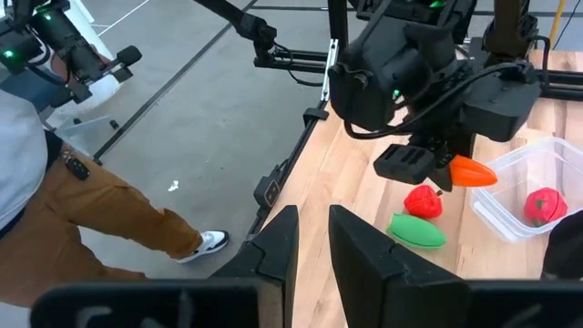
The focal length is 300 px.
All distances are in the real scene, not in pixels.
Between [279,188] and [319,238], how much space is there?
0.446 ft

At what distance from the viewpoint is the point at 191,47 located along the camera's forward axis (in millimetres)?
3033

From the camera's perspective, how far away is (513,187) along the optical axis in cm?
52.5

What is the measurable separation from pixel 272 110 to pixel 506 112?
6.468 ft

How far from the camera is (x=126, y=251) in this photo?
1621mm

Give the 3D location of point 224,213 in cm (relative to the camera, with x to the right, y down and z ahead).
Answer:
(-37.2, 27.3, 168.3)

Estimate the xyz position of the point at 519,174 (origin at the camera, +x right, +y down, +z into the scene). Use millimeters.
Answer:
(431, 15, 539)

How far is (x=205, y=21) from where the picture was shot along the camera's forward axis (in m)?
3.393

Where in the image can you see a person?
[55,155]

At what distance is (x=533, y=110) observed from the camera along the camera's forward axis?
24.51 inches

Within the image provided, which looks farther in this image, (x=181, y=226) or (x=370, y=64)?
(x=181, y=226)

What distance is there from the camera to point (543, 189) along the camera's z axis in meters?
0.468

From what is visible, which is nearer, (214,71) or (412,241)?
(412,241)

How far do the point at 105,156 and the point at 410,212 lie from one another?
7.646 feet

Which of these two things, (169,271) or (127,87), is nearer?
(169,271)

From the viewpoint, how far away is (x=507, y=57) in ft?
2.023

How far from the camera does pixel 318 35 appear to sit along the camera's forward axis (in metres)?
2.771

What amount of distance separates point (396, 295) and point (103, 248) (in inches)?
78.49
